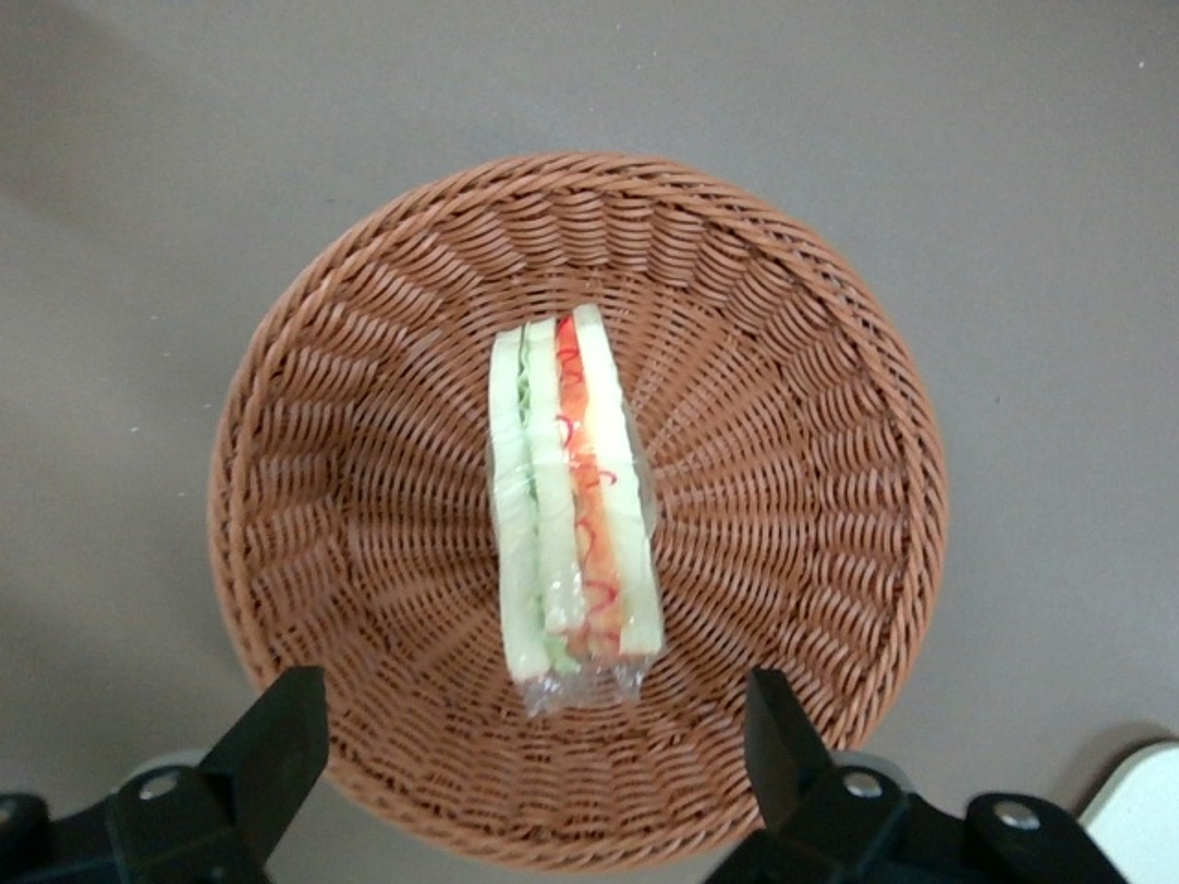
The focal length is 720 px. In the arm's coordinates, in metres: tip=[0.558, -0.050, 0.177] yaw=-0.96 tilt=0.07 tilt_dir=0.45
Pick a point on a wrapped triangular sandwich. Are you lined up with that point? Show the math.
Wrapped triangular sandwich: pixel (571, 509)
Spot straight below the gripper: (550, 615)
Offset right in the image: about 0.007 m
Offset up in the image: about 0.027 m
Image right, in the arm's axes = (cos(yaw), sin(yaw)) = (cos(-0.96), sin(-0.96)) = (0.574, -0.819)
Image up, in the arm's axes = (-sin(yaw), cos(yaw)) = (0.819, 0.574)
Move = offset right * image right + offset up * image up = 0.007 * (0.574, -0.819) + 0.027 * (0.819, 0.574) = (0.026, 0.010) m
Goal = tip + move = (0.558, -0.050) + (0.026, 0.010) = (0.584, -0.040) m
Distance to move = sqrt(0.026^2 + 0.010^2) = 0.028 m
Lined up (within 0.02 m)? 0.028 >= 0.02, so no
